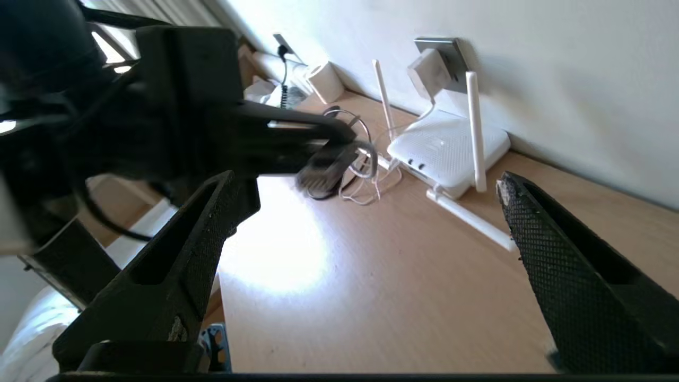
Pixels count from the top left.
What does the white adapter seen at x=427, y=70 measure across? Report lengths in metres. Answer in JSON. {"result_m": 0.050}
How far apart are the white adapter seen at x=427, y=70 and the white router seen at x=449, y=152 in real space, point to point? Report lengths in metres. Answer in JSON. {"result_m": 0.123}
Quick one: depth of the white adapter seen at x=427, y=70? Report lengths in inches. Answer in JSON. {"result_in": 19.1}
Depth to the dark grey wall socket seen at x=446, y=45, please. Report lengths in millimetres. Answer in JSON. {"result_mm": 456}
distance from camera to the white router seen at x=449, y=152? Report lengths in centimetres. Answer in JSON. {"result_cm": 51.8}
